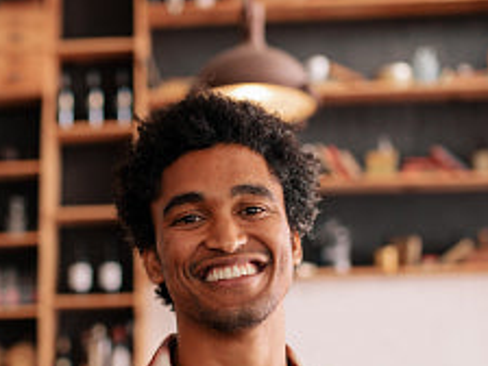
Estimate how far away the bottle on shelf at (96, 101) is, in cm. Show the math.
Edge pixels: (95, 70), (95, 126)
Real size ≈ 29.4 cm
Apparent size = 126 - 70 = 56 px
Focal length ≈ 920 px
Depth = focal length * real size / apparent size = 920 * 29.4 / 56 = 483.0 cm
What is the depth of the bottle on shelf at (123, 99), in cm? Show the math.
Edge pixels: (123, 69), (123, 123)
Real size ≈ 28.9 cm
Apparent size = 123 - 69 = 54 px
Depth = focal length * real size / apparent size = 920 * 28.9 / 54 = 492.4 cm
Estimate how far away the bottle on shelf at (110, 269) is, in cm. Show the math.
Edge pixels: (110, 250), (110, 293)
Real size ≈ 21.9 cm
Apparent size = 293 - 250 = 43 px
Depth = focal length * real size / apparent size = 920 * 21.9 / 43 = 468.6 cm
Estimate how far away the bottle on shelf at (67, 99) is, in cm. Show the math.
Edge pixels: (66, 72), (66, 127)
Real size ≈ 29.0 cm
Apparent size = 127 - 72 = 55 px
Depth = focal length * real size / apparent size = 920 * 29.0 / 55 = 485.1 cm
